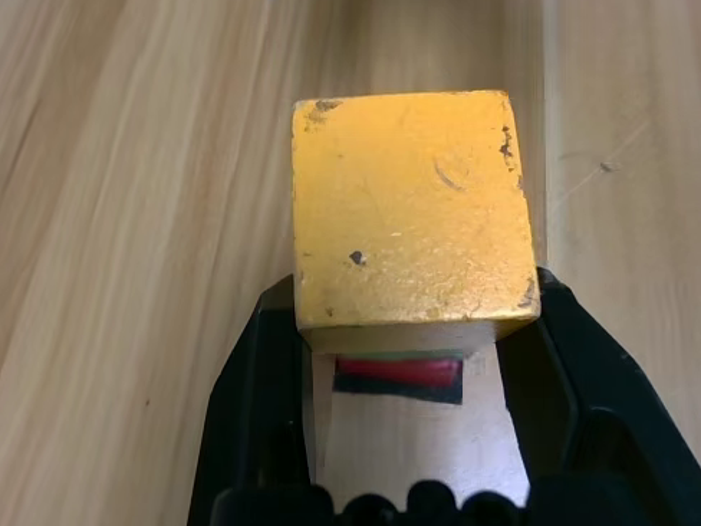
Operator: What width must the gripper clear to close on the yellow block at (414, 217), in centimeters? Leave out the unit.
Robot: 4.1
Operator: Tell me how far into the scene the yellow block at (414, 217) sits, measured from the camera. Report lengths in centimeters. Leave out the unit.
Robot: 9.8
